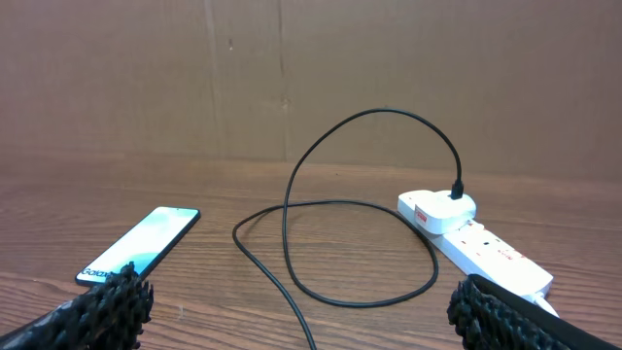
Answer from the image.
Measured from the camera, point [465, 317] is 3.7 in away.
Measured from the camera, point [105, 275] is 13.8 in away.
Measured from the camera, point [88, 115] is 27.9 in away.
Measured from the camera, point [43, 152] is 29.5 in away.
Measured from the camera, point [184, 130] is 26.8 in away.
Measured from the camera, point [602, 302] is 12.2 in away.
